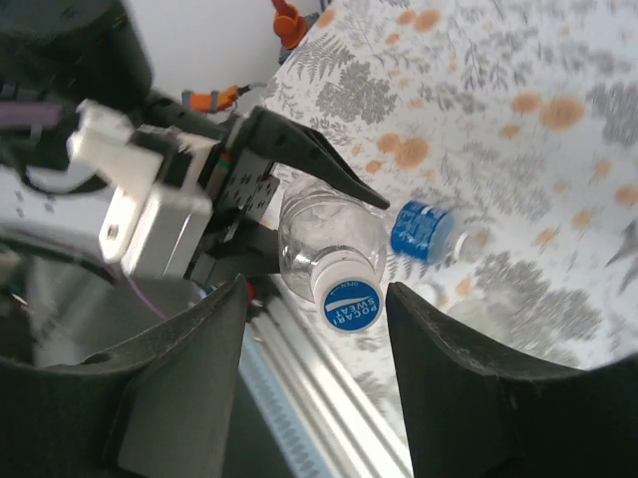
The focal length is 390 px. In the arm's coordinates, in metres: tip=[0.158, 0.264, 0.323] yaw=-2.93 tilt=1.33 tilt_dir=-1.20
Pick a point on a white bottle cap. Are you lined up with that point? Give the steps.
White bottle cap: at (344, 283)
Where the gripper would land if it went straight down: (345, 300)
Gap right in the picture ≈ 0.001 m
Gap up in the picture ≈ 0.006 m
Picture right, in the arm's axes = (cos(yaw), sin(yaw)) = (cos(-2.93), sin(-2.93)) = (-0.978, -0.210)
Picture up, in the arm's axes = (-sin(yaw), cos(yaw)) = (0.210, -0.978)
Move = gap right × picture right + gap up × picture up = 0.001 × (-0.978, -0.210) + 0.006 × (0.210, -0.978) = (0.000, -0.006) m
Target = tip + move = (0.158, 0.264) + (0.000, -0.006) = (0.158, 0.258) m
Distance to move = √(0.000² + (-0.006)²) = 0.006 m
Lined up (within 0.02 m)? 0.006 < 0.02, so yes
